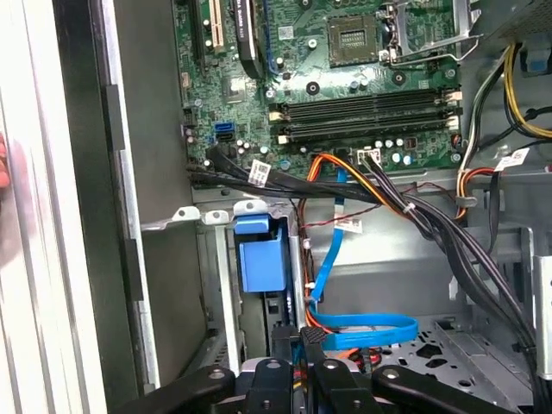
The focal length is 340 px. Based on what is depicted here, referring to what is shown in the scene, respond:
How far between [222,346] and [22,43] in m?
0.362

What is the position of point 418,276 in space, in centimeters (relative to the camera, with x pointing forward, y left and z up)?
(32.5, -13.8, -6.3)

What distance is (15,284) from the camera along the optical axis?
0.367 m

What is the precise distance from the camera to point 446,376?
0.798ft

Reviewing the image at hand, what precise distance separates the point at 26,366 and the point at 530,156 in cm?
50.7

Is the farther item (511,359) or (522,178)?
(511,359)

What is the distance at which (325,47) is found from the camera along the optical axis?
0.991ft

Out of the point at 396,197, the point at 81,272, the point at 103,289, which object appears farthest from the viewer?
the point at 81,272

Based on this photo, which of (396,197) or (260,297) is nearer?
(260,297)

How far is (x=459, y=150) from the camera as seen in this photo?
29.2cm

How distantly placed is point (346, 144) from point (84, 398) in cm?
38.3

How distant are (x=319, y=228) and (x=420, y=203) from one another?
102 millimetres

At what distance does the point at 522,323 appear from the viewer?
0.193m

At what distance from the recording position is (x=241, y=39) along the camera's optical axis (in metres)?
0.240

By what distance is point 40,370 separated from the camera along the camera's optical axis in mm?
371

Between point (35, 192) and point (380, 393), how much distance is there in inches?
15.26

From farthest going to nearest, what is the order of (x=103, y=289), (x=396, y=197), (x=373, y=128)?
1. (x=373, y=128)
2. (x=396, y=197)
3. (x=103, y=289)

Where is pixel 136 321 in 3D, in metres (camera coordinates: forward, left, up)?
(0.173, 0.070, -0.056)

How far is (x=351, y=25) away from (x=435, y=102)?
0.326 feet

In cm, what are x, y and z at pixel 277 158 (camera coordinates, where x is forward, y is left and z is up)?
(31.1, -0.3, 4.8)

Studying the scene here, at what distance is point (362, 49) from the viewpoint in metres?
0.298

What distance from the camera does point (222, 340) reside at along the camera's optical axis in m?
0.299

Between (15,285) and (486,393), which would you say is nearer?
(486,393)
